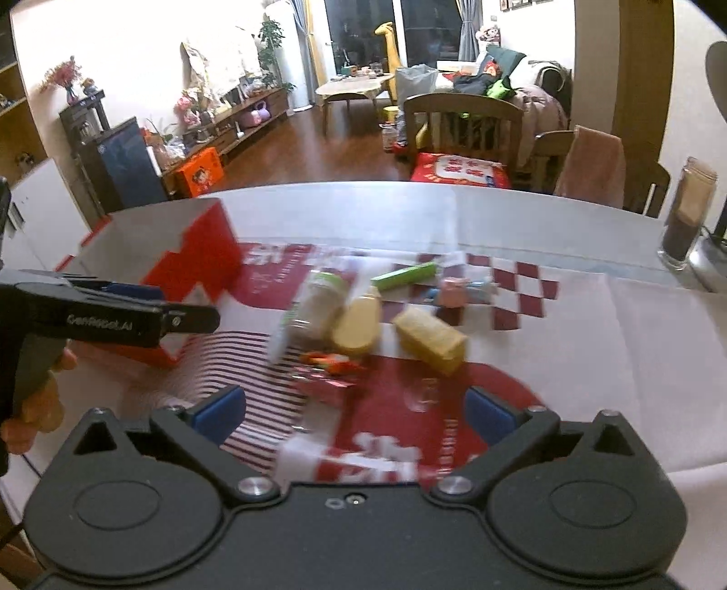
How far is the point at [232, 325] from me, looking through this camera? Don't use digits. Thirty-nine centimetres.
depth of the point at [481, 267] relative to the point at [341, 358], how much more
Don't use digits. Eight centimetres.
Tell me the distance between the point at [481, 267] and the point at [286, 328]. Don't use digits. Twenty-three centimetres.
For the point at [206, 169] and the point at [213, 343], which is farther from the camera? The point at [206, 169].
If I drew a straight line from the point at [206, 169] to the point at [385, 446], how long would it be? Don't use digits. Two hundred eighty-six centimetres.
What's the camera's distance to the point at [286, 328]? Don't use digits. Thirty-three centimetres.
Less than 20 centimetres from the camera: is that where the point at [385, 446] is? No.
